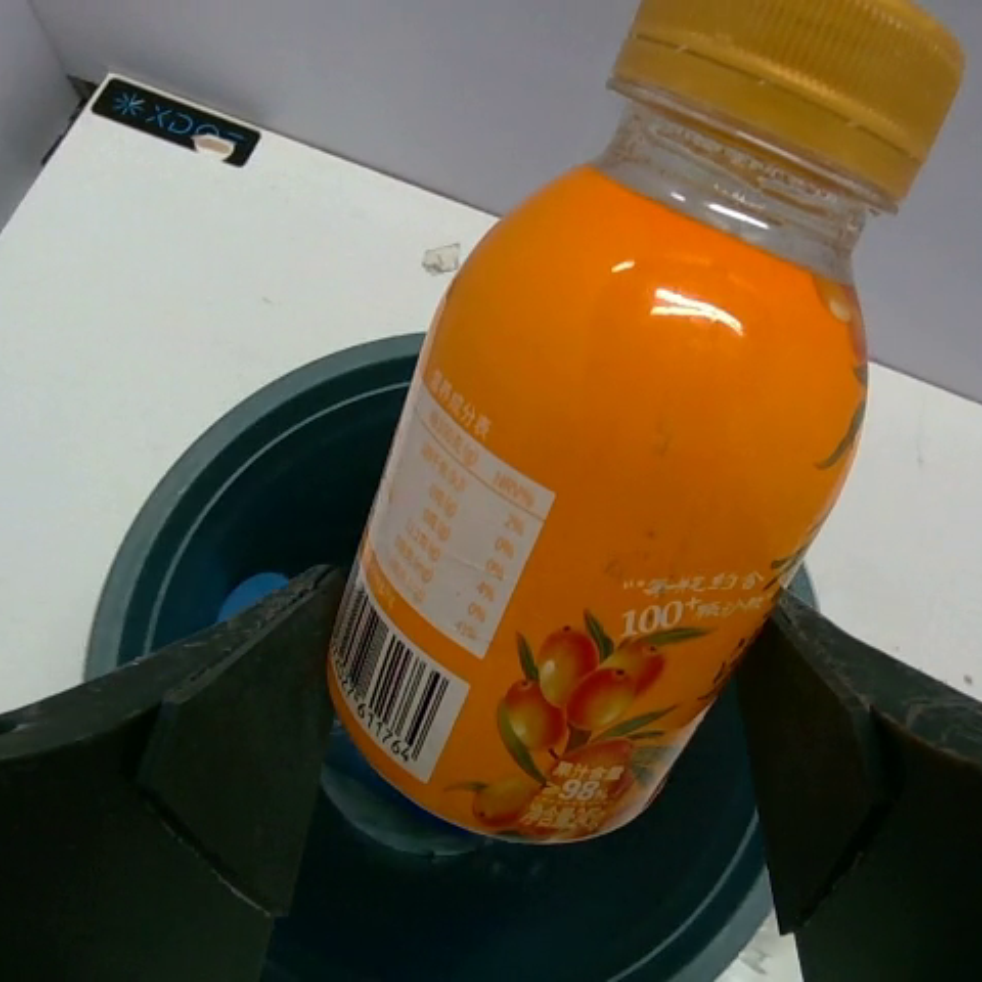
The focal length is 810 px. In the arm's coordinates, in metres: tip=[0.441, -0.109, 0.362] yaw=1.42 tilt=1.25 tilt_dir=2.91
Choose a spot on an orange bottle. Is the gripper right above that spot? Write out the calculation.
Orange bottle: pixel (625, 430)
Where the gripper would land: (538, 588)
Gap right in the picture ≈ -0.002 m
Gap up in the picture ≈ 0.004 m
Picture right, in the arm's axes = (cos(yaw), sin(yaw)) = (cos(1.42), sin(1.42)) = (0.150, 0.989)
Picture up, in the arm's axes = (-sin(yaw), cos(yaw)) = (-0.989, 0.150)
Move = gap right × picture right + gap up × picture up = -0.002 × (0.150, 0.989) + 0.004 × (-0.989, 0.150) = (-0.004, -0.001) m
Target = tip + move = (0.441, -0.109) + (-0.004, -0.001) = (0.437, -0.110) m
Length of the move = √((-0.004)² + (-0.001)²) = 0.004 m
Lined up (within 0.02 m)? 0.004 < 0.02, so yes
